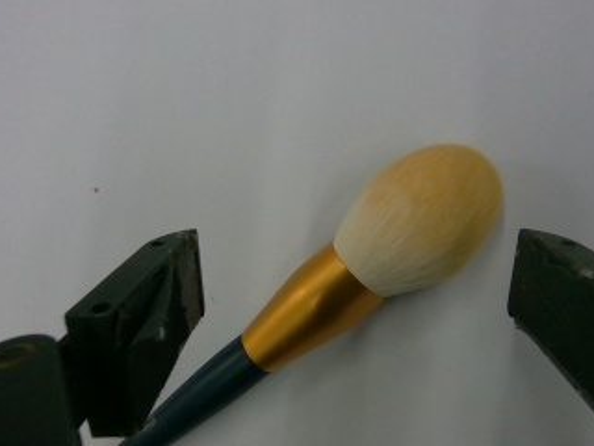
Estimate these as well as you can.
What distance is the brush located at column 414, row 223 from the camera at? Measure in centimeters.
About 11.4 centimeters from the camera.
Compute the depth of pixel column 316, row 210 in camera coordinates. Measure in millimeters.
Estimated at 157 millimeters.
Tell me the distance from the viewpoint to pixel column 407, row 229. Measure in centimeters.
I'd say 11.5 centimeters.
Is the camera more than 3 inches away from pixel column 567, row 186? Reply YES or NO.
YES
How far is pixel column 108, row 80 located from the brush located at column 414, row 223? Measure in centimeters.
Somewhere around 15.7 centimeters.
